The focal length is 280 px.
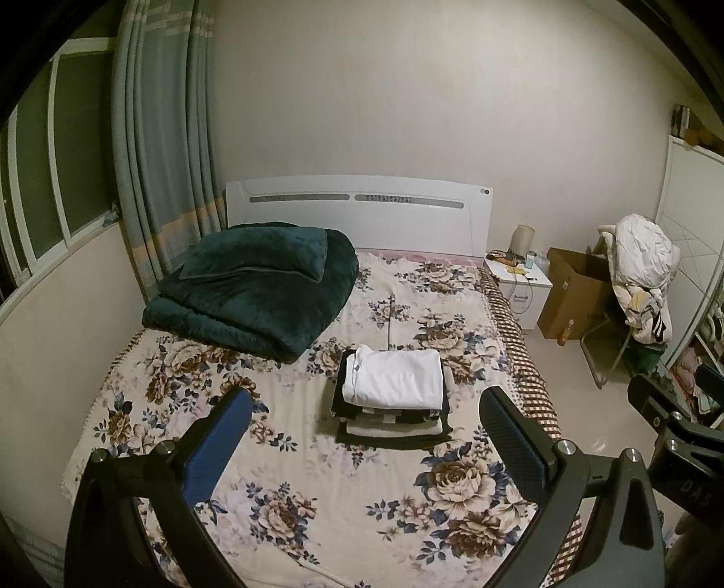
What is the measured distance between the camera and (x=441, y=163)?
5.292ft

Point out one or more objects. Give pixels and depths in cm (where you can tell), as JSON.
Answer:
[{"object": "matching pillow", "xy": [258, 256], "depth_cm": 121.0}, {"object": "window", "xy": [50, 149]}, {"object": "folded dark green blanket", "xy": [254, 290], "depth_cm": 108.8}, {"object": "folded white garment", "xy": [394, 378], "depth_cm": 62.9}, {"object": "white headboard", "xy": [358, 208], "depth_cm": 172.5}, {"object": "bed", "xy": [317, 489], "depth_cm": 55.6}]

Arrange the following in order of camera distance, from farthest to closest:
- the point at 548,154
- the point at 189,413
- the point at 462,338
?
1. the point at 548,154
2. the point at 462,338
3. the point at 189,413

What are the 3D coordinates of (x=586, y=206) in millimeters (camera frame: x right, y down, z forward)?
(1708, -750, 1476)

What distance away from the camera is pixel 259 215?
1.837 metres

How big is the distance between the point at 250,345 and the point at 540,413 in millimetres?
999

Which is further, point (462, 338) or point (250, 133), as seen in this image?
point (250, 133)

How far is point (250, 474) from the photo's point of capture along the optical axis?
57.8cm

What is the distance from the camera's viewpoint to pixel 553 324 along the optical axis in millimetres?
1673

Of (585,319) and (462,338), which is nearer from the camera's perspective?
(462,338)

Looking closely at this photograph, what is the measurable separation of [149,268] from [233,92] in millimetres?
1440

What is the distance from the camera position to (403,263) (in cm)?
144.6

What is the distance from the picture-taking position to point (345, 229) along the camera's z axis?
5.919ft

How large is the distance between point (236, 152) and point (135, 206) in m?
0.977

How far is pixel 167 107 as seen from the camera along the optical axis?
3.564ft

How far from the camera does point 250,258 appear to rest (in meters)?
1.202

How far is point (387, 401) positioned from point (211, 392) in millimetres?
594

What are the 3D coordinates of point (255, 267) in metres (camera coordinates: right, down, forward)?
(-0.489, -0.176, 1.204)
